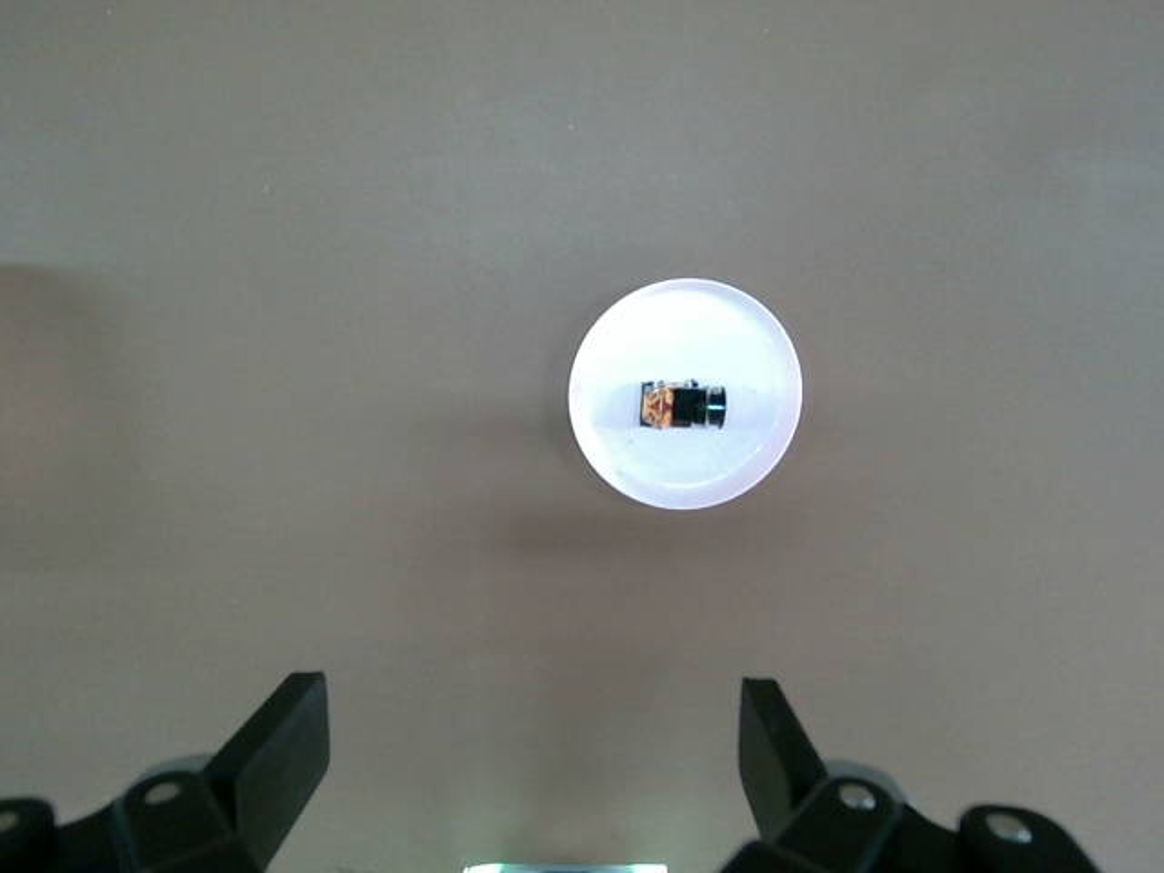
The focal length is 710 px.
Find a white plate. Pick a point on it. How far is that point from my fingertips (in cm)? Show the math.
Where the fingertips would meet: pixel (539, 695), depth ≈ 16.4 cm
White plate: pixel (681, 328), depth ≈ 56.6 cm
Ahead = object depth - fingertip depth = 56.6 - 16.4 = 40.2 cm
Right of the fingertips ≈ 8.7 cm
Down from the fingertips ≈ -14.9 cm
Total distance = √(ahead² + right² + down²) = √(40.2² + 8.7² + (-14.9)²) = 43.7 cm
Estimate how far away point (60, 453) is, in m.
0.593
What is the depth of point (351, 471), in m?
0.595
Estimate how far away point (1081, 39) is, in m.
0.521
